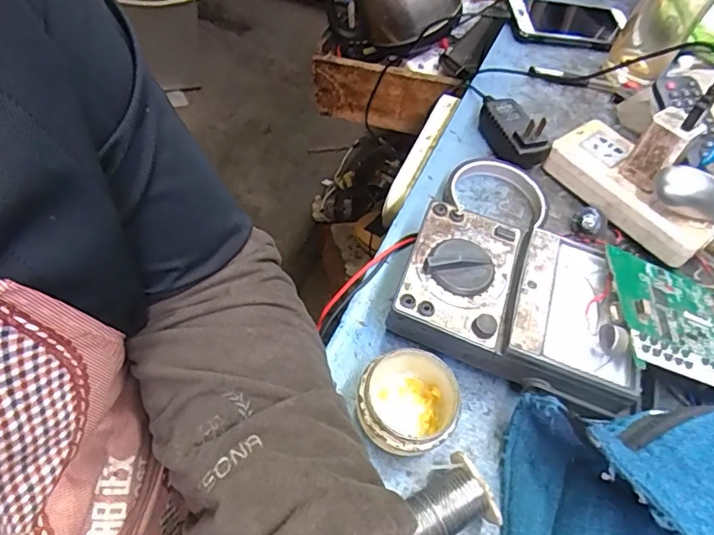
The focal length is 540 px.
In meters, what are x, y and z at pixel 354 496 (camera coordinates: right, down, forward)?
(-0.001, 0.102, 0.242)

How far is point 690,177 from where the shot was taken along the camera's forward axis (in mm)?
427

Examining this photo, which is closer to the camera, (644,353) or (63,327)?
(63,327)

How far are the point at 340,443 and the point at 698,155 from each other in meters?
0.44

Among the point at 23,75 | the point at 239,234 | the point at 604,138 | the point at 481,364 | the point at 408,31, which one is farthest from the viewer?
the point at 408,31

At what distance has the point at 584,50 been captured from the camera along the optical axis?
2.091ft

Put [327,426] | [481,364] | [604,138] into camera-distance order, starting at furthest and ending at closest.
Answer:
[604,138] > [481,364] > [327,426]

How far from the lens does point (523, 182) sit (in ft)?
1.60

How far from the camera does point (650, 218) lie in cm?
45.3

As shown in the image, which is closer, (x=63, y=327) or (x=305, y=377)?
(x=63, y=327)

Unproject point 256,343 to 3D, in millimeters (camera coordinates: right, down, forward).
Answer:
(-55, 42, 296)

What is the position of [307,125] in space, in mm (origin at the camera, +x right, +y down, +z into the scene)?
(-152, -433, 1650)

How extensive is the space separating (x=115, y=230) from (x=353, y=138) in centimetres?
149.6

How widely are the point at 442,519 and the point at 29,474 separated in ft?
0.68

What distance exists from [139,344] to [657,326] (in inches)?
13.15

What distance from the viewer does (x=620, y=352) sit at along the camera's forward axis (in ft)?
1.13

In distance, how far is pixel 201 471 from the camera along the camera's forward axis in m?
0.26

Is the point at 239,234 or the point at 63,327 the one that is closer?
the point at 63,327

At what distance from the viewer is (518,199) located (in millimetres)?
490

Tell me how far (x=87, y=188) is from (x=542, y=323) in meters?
0.28

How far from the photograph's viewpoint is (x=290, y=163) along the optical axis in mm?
1569

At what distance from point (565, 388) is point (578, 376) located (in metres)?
0.01

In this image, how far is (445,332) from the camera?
354 mm
